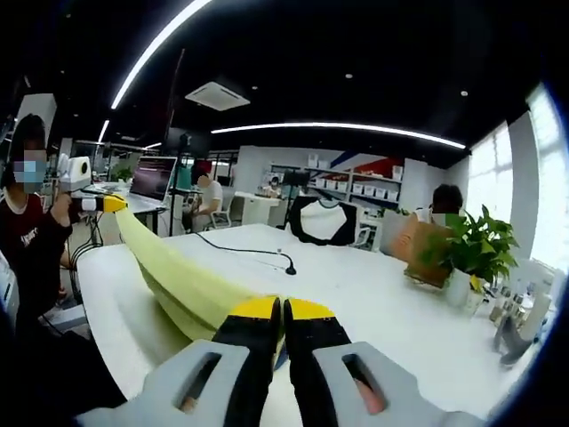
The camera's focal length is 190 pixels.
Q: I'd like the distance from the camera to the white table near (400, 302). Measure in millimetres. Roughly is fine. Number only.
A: 456
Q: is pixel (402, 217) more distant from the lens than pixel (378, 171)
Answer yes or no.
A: no
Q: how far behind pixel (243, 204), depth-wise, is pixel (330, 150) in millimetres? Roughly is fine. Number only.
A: 1348
